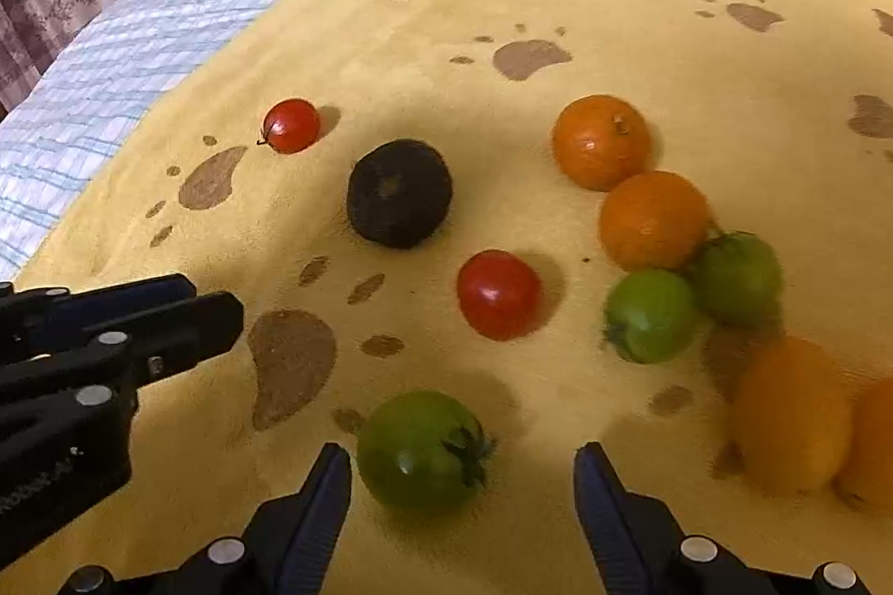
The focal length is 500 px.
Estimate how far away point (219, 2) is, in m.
0.39
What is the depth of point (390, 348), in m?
0.16
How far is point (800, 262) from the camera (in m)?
0.14
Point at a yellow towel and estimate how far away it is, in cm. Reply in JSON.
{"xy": [707, 67], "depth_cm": 20.4}
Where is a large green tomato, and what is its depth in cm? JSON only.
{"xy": [421, 461], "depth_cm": 11.8}
